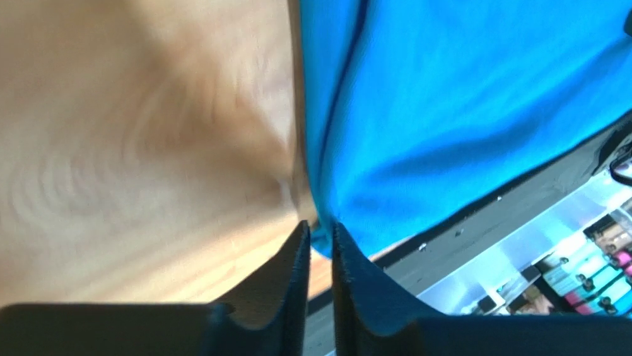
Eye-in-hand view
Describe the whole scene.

A bright blue piece of fabric lies on a light wood-grain surface, with a dark gripper reaching in from the bottom. Past the dark edge of the surface, a cluttered area with small colorful items is visible at the lower right.

Say which is nearer to the lens: pixel 419,64 or pixel 436,233.

pixel 419,64

Camera distance of pixel 545,41? In millimetres, please.

149 millimetres

Depth to the teal-blue t-shirt at 482,70, please. In millimetres, please.

140 millimetres

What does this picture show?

It shows dark gripper fingers at the corner of a bright blue cloth on a wood-grain surface.

Which is closer: pixel 255,166, pixel 610,257?

pixel 255,166

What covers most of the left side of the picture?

It is a light brown surface with a wood-grain pattern.

